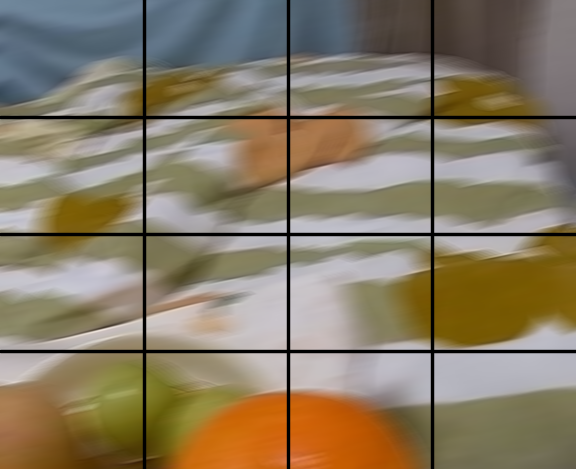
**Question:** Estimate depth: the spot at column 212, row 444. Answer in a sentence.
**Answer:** The distance from the camera to the spot at column 212, row 444 is 92 millimetres.

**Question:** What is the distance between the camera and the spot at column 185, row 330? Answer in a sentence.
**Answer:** Measured from the camera, the spot at column 185, row 330 is 270 millimetres away.

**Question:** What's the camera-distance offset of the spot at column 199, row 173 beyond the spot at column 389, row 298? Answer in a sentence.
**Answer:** The distance from the camera to the spot at column 199, row 173 exceeds that to the spot at column 389, row 298 by 247 millimetres.

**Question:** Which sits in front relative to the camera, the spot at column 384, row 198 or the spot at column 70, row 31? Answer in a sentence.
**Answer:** Out of the spot at column 384, row 198 and the spot at column 70, row 31, closest to the camera is the spot at column 384, row 198.

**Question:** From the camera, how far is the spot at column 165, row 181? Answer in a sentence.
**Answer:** The camera is separated from the spot at column 165, row 181 by 717 millimetres.

